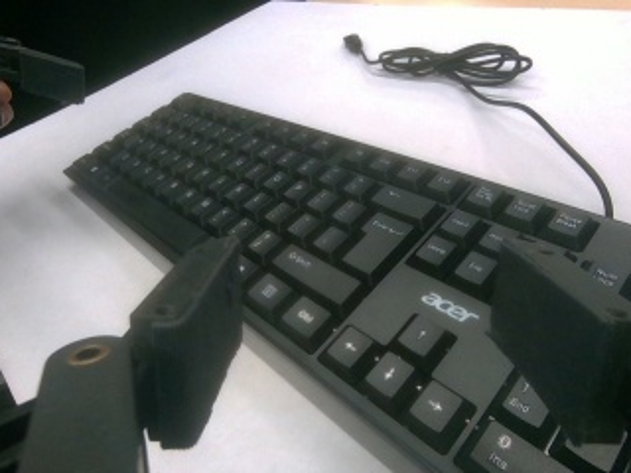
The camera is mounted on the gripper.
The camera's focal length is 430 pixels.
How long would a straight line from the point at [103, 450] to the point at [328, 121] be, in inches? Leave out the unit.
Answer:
12.1
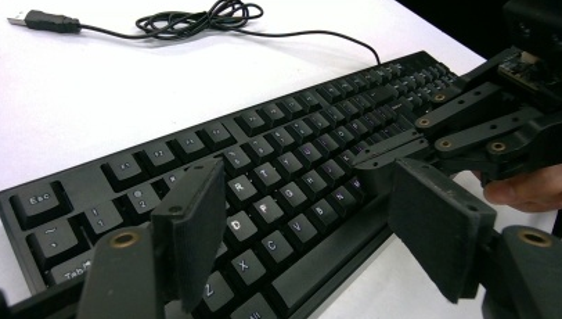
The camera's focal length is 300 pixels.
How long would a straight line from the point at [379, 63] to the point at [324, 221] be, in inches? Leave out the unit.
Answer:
9.6
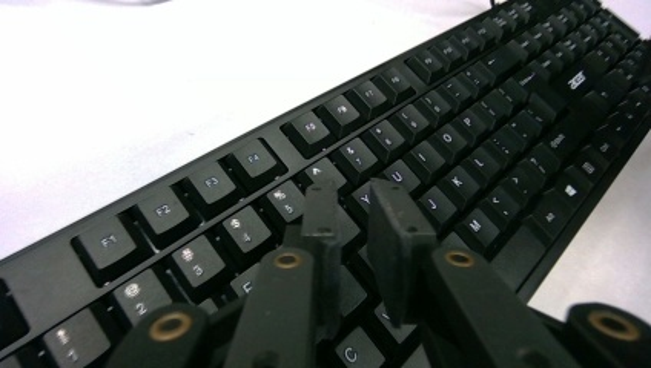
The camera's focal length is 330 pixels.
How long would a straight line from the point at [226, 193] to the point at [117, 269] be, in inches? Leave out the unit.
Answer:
1.6
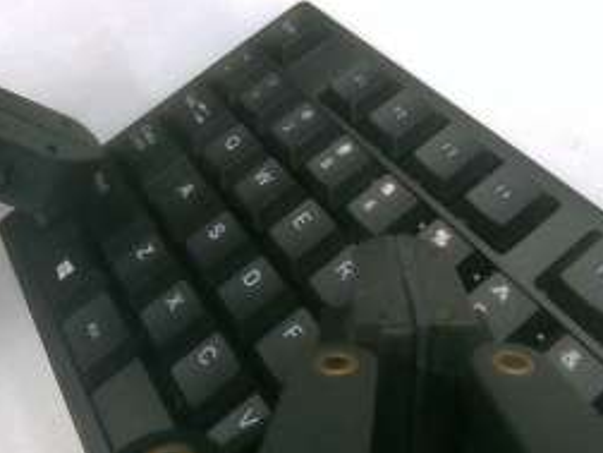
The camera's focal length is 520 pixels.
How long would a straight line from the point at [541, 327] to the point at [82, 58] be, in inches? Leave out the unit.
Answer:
8.6
